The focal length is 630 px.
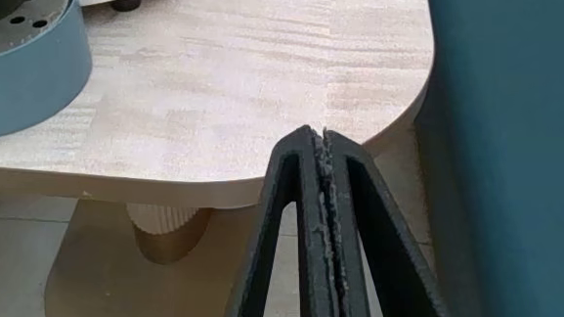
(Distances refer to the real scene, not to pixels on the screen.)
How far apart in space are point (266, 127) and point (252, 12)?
11.8 cm

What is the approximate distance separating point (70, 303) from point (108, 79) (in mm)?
794

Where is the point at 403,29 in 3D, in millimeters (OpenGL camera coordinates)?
(80, 85, -425)

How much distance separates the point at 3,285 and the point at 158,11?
84.2cm

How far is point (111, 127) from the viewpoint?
350mm

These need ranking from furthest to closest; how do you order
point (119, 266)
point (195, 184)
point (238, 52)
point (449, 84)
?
point (119, 266) → point (449, 84) → point (238, 52) → point (195, 184)

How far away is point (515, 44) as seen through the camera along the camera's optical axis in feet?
3.095

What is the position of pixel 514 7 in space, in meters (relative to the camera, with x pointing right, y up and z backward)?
(0.368, 0.239, -1.017)

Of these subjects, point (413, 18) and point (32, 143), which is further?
point (413, 18)

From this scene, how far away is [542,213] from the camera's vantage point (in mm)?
710

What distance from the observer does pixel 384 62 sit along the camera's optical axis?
39.9 centimetres

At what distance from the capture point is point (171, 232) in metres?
1.093

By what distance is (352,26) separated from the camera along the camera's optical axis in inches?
16.75

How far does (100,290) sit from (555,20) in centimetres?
87.1

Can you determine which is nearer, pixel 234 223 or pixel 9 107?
pixel 9 107

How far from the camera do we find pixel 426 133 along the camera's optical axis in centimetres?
101.4

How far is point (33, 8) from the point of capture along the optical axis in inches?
13.66

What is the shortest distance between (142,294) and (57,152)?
2.607ft

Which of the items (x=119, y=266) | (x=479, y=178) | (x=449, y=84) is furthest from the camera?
(x=119, y=266)

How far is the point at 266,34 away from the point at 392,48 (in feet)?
0.270

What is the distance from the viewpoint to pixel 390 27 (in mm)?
427

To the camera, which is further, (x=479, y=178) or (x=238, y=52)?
(x=479, y=178)

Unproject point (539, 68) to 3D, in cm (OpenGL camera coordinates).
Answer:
(36.1, 12.5, -90.1)
